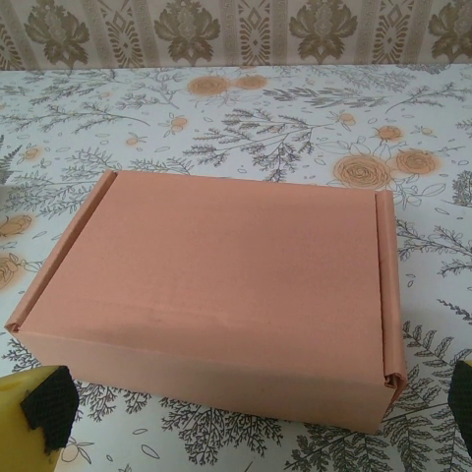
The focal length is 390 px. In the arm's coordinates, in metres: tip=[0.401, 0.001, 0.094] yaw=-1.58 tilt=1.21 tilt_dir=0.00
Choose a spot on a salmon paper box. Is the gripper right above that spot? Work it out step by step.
Salmon paper box: pixel (235, 295)
Going straight down, the gripper lands at: (270, 466)
Offset right in the picture ~ -0.011 m
Offset up in the picture ~ 0.052 m
Picture right, in the arm's axes = (cos(yaw), sin(yaw)) = (cos(-1.58), sin(-1.58)) = (-0.009, -1.000)
Picture up, in the arm's axes = (-sin(yaw), cos(yaw)) = (1.000, -0.009)
Move = offset right * picture right + offset up * picture up = -0.011 * (-0.009, -1.000) + 0.052 * (1.000, -0.009) = (0.052, 0.011) m
New position = tip + move = (0.401, 0.001) + (0.052, 0.011) = (0.453, 0.012) m
Distance to move = sqrt(0.052**2 + 0.011**2) = 0.053 m
Lined up (within 0.02 m)? 0.053 >= 0.02, so no
